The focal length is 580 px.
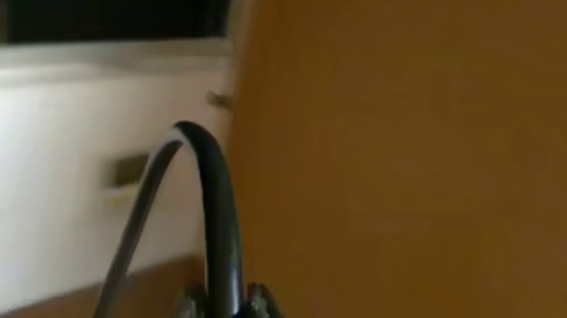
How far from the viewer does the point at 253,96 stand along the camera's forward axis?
87.5 centimetres

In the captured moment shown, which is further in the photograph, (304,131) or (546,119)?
(304,131)

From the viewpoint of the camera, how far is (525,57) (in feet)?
1.84

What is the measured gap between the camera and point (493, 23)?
1.896 feet

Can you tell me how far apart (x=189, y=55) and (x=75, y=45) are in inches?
6.93

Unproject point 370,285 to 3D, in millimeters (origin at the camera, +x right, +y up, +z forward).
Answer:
(107, -159, 764)

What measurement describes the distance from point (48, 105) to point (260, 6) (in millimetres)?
336

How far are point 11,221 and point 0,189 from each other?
0.06 m

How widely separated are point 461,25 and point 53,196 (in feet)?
1.86

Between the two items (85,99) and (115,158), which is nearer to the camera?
(85,99)

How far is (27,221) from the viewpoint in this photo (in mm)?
769

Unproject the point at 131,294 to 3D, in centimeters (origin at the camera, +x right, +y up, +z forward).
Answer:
(-24.7, -21.6, 92.7)

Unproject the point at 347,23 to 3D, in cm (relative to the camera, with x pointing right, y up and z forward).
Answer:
(7.8, 17.0, 71.7)

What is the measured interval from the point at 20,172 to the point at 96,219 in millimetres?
166

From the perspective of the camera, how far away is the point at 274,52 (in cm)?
82.6

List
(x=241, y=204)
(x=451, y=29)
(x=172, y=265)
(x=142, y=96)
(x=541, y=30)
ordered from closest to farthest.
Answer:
(x=541, y=30)
(x=451, y=29)
(x=142, y=96)
(x=241, y=204)
(x=172, y=265)

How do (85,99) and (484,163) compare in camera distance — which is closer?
(484,163)

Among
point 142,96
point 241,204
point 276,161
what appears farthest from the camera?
point 241,204

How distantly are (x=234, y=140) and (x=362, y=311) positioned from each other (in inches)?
12.90

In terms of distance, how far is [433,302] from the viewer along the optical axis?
2.284ft

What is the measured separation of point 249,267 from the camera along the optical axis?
0.95 m

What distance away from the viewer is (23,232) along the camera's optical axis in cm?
77.4

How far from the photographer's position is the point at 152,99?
811 millimetres
